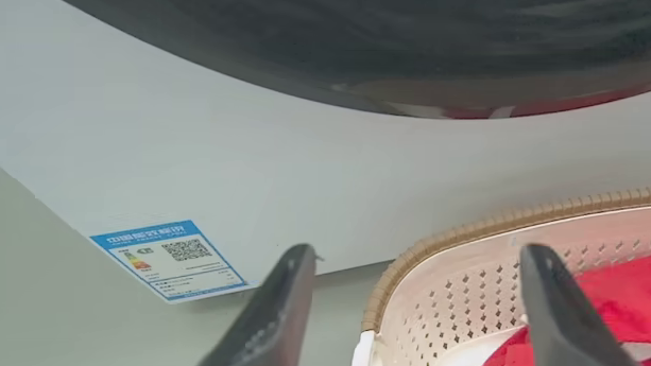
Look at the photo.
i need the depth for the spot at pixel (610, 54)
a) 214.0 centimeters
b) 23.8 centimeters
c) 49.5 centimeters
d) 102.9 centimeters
b
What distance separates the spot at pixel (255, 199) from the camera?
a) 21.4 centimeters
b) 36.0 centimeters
b
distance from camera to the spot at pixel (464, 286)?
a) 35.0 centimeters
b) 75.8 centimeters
a
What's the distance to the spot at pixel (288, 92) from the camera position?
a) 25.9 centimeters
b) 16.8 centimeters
a
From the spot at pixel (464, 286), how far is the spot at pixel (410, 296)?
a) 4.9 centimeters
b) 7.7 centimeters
a
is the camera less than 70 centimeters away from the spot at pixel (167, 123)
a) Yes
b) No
a
